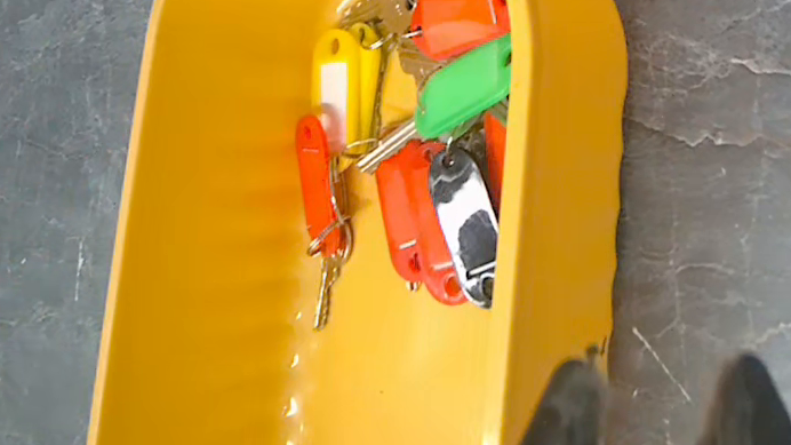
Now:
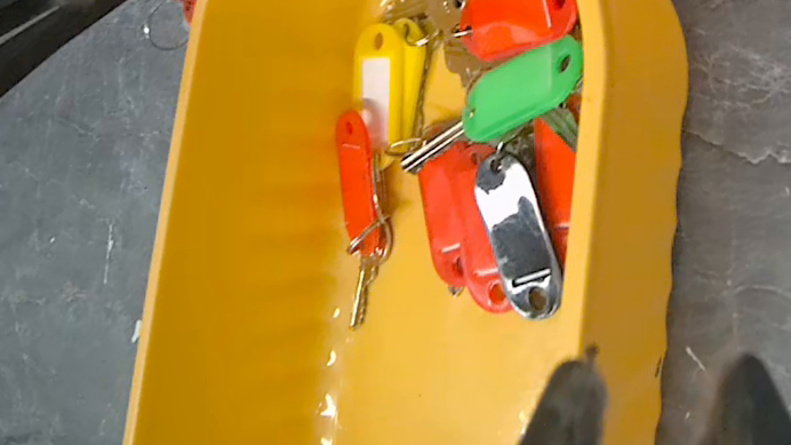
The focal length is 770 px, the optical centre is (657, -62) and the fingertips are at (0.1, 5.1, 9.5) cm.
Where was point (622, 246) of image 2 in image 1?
[559, 233]
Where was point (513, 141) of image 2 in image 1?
[464, 137]
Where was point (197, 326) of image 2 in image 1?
[157, 333]
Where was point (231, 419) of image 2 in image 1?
[196, 423]
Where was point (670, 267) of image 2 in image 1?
[614, 250]
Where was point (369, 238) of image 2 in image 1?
[329, 239]
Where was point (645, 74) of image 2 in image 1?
[578, 67]
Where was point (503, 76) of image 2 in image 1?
[452, 73]
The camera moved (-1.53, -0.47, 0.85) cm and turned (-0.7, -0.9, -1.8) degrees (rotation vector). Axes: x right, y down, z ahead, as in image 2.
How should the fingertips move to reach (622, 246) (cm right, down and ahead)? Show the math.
Match in image 1: (559, 233)
Lens distortion: small
Without the rotation = (559, 233) rotated by (0.7, 0.9, 1.8) degrees = (563, 219)
Shift in x = 563 − 622 = -59 px
Pixels from centre = 563 − 657 = -94 px
Depth = (focal length × move right − pixels from centre × move ahead) ÷ shift = (770 × (-1.53) − (-94) × 0.85) ÷ (-59) = (-1178.1 − (-79.9)) ÷ (-59) = -1098.2 ÷ (-59) = 18.6 cm
Right of the camera ≈ -0.8 cm
Down from the camera ≈ 6.9 cm
Offset = (right, down, depth) − fingertips = (-0.8, 6.9, 18.6) − (0.1, 5.1, 9.5) = (-0.9, 1.8, 9.1) cm
Between the fingers? no
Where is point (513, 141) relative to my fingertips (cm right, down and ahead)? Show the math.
Match in image 1: (464, 137)
Lens distortion: small
Without the rotation = (464, 137) rotated by (0.7, 0.9, 1.8) degrees = (471, 120)
Shift in x = 471 − 513 = -42 px
Pixels from centre = 471 − 657 = -186 px
Depth = (focal length × move right − pixels from centre × move ahead) ÷ shift = (770 × (-1.53) − (-186) × 0.85) ÷ (-42) = (-1178.1 − (-158.1)) ÷ (-42) = -1020 ÷ (-42) = 24.3 cm
Right of the camera ≈ -4.6 cm
Down from the camera ≈ 6.0 cm
Offset = (right, down, depth) − fingertips = (-4.6, 6.0, 24.3) − (0.1, 5.1, 9.5) = (-4.7, 0.9, 14.8) cm
Between the fingers? no
